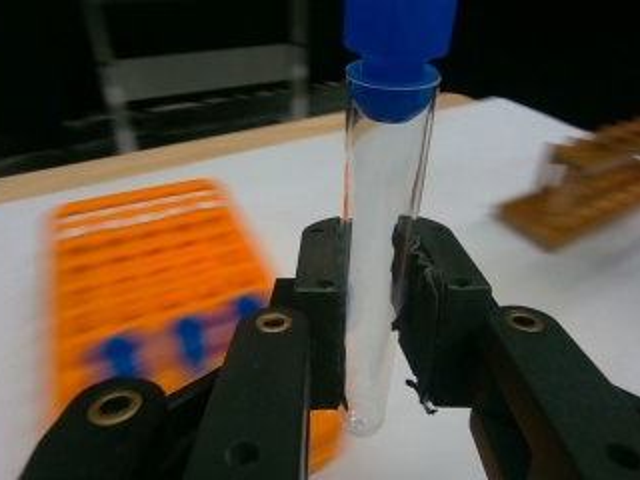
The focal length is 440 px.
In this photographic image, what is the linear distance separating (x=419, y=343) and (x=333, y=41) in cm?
258.7

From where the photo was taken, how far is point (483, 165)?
509 millimetres

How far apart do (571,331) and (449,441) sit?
0.135 m

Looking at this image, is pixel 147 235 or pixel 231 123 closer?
pixel 147 235

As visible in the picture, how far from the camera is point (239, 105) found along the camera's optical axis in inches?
91.35

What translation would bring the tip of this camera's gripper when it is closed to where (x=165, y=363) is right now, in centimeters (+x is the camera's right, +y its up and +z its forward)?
(-9.0, -5.4, 10.5)

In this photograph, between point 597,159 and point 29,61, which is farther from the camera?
point 29,61

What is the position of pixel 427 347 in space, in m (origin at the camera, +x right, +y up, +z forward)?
(0.020, -0.020, 0.081)

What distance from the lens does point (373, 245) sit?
0.258 ft

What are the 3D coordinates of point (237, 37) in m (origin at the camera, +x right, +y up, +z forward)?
(-0.375, 0.919, 1.972)

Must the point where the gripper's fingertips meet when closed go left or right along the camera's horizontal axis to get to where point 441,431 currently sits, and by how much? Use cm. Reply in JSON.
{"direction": "right", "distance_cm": 5.5}

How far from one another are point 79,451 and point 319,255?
0.052 metres

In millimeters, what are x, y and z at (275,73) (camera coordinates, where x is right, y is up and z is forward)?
(-197, 735, 1916)

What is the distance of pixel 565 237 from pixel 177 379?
333 mm

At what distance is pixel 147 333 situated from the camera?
233 millimetres

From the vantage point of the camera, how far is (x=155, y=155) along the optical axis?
1.762 ft

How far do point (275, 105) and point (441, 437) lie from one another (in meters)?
2.287

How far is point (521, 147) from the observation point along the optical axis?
555 mm

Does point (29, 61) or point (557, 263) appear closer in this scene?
point (557, 263)

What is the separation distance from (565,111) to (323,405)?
128.3 cm

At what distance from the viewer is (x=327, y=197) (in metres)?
0.439

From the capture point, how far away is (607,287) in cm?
34.2

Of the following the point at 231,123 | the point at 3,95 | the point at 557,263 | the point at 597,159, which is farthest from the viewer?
the point at 231,123

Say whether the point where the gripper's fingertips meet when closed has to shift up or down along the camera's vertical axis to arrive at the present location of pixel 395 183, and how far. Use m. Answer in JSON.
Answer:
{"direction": "up", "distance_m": 0.017}

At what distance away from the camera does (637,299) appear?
33.2cm

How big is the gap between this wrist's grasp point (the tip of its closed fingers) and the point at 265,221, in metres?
0.298

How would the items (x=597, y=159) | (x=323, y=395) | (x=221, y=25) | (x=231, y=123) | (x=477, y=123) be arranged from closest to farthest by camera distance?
1. (x=323, y=395)
2. (x=597, y=159)
3. (x=477, y=123)
4. (x=221, y=25)
5. (x=231, y=123)
